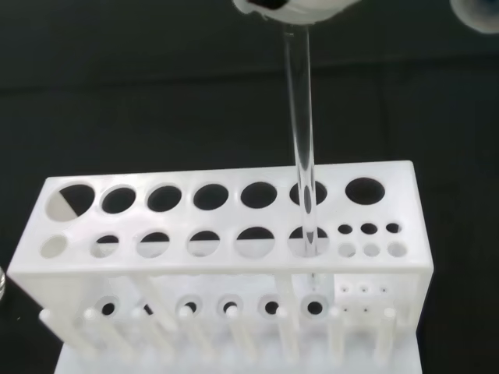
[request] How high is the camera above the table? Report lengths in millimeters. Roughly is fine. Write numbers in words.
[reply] three hundred seven millimetres
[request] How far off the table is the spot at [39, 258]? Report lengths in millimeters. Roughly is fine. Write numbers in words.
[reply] eighty-eight millimetres
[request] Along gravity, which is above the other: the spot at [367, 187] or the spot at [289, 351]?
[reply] the spot at [367, 187]
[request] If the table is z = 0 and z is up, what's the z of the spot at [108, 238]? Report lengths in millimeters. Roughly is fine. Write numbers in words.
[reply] eighty-two millimetres
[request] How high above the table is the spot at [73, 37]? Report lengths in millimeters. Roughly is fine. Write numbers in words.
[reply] zero millimetres
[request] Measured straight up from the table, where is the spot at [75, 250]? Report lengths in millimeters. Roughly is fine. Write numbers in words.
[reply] eighty-nine millimetres
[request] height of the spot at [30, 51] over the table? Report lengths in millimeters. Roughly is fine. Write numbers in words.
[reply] zero millimetres
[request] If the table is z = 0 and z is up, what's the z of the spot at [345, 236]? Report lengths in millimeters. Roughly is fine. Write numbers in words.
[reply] ninety millimetres
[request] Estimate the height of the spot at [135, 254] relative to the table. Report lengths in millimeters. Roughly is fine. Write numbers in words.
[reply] ninety millimetres
